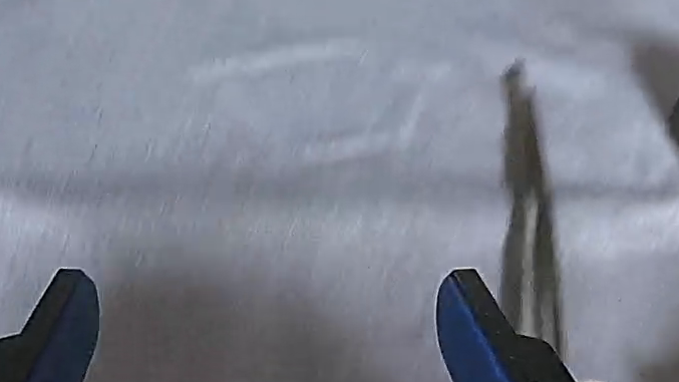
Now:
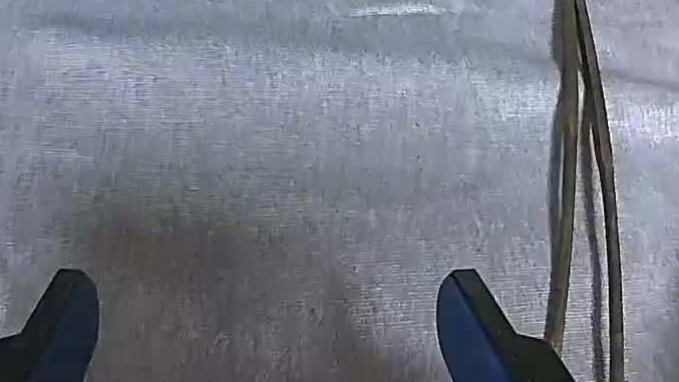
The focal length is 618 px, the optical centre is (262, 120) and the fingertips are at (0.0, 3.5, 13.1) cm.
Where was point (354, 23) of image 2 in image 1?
[302, 168]
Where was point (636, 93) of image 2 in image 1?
[593, 206]
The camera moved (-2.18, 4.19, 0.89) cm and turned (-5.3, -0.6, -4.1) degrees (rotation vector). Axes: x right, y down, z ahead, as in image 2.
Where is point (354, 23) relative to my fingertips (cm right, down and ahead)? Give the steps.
Same point in image 1: (302, 168)
Lens distortion: small
Corrected for the turn = (302, 168) rotated by (5.3, 0.6, 4.1) degrees = (307, 114)
Shift in y = 114 - 23 = 91 px
Pixels from centre = 114 - 120 = -6 px
Depth = (focal length * move down - pixels from centre * move ahead) / shift = (618 * 4.19 - (-6) * 0.89) / 91 = (2589.42 - (-5.34)) / 91 = 2594.76 / 91 = 28.5 cm
Right of the camera = (x - centre x) * depth / focal length = (354 - 262) * 28.5 / 618 = 4.2 cm
Down from the camera = (y - centre y) * depth / focal length = (23 - 120) * 28.5 / 618 = -4.5 cm
From the fingertips = (right, down, depth) - fingertips = (4.2, -4.5, 28.5) - (0.0, 3.5, 13.1) = (4.2, -8.0, 15.4) cm
Between the fingers? no
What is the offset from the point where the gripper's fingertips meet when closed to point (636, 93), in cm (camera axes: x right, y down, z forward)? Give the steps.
Same point in image 1: (593, 206)
Lens distortion: too large to triangulate
Depth by eye: about 26.0 cm
Right of the camera: about 18.1 cm
Down from the camera: about -1.3 cm
From the fingertips = (right, down, depth) - fingertips = (18.1, -1.3, 26.0) - (0.0, 3.5, 13.1) = (18.1, -4.8, 12.9) cm
Between the fingers? no
